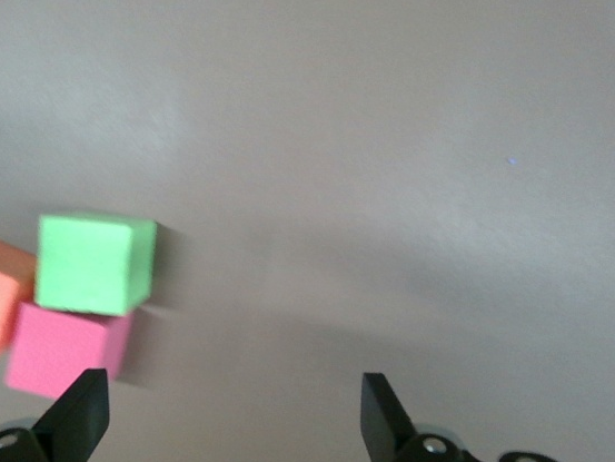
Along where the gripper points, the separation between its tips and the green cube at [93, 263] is 4.9 in.
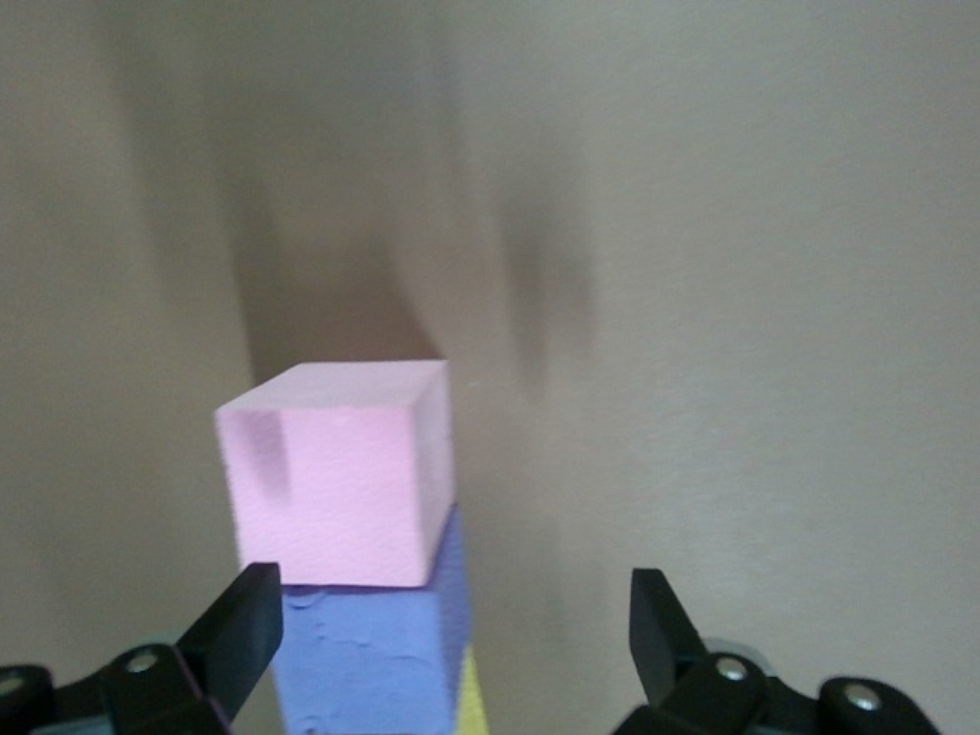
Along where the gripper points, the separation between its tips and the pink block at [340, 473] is 0.5 in.
